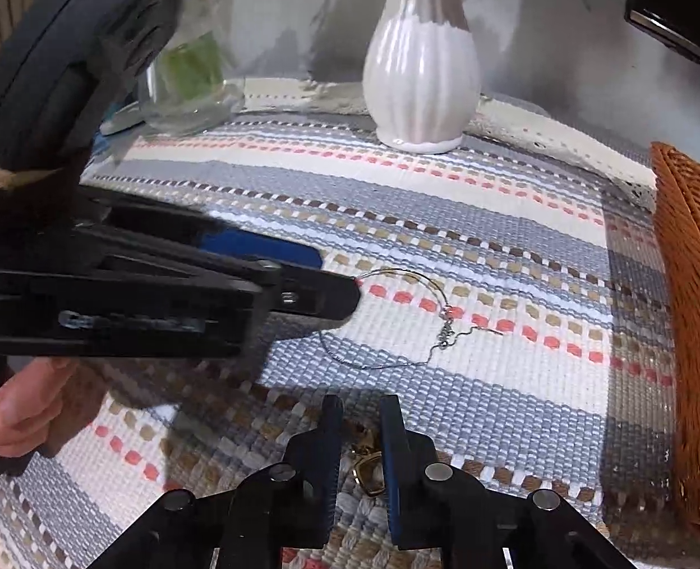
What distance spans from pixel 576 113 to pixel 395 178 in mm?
253

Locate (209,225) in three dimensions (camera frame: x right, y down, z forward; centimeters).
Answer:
(-6.1, -2.6, 14.0)

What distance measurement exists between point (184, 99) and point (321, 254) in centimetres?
28.7

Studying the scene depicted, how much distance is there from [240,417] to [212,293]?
7.5 cm

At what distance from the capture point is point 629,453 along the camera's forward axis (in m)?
0.10

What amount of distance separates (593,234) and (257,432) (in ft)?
0.77

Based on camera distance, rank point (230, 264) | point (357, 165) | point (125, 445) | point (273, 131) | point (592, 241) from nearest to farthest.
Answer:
point (230, 264) < point (125, 445) < point (592, 241) < point (357, 165) < point (273, 131)

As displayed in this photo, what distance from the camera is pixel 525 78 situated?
296 millimetres

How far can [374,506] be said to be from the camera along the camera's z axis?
101 mm

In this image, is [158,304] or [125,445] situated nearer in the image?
[158,304]

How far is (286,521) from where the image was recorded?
0.06 meters

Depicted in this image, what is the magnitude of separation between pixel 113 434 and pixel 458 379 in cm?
15.6

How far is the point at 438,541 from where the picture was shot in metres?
0.06

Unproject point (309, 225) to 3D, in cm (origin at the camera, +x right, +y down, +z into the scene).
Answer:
(-2.4, -3.6, 20.5)

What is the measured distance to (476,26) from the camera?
280mm

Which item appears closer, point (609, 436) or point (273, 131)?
point (609, 436)

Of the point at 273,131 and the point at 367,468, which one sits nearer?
the point at 367,468

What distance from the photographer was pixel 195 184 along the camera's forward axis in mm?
253

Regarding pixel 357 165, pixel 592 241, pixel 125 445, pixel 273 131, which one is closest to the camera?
pixel 125 445

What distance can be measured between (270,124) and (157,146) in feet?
0.46

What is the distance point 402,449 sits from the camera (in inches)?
3.42

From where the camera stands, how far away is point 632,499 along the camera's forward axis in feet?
0.28

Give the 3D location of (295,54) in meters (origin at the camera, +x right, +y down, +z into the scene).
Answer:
(-0.077, -0.319, 0.397)
